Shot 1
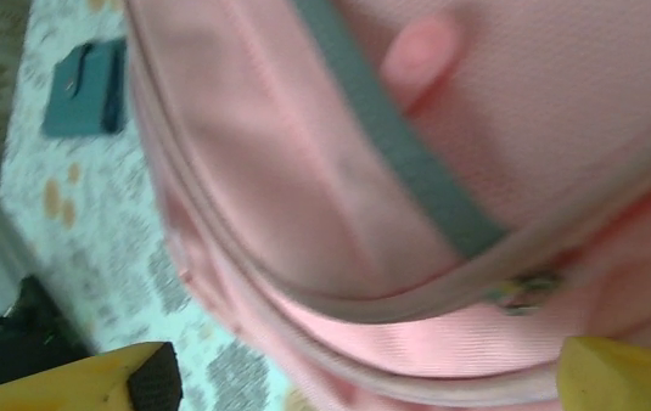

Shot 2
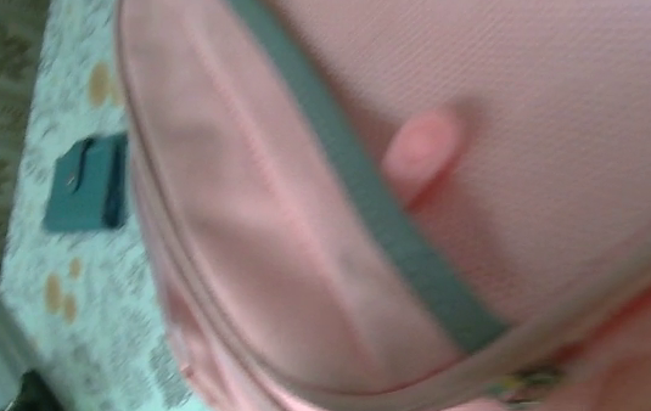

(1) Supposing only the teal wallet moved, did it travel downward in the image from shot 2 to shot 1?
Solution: no
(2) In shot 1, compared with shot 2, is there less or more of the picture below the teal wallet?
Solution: more
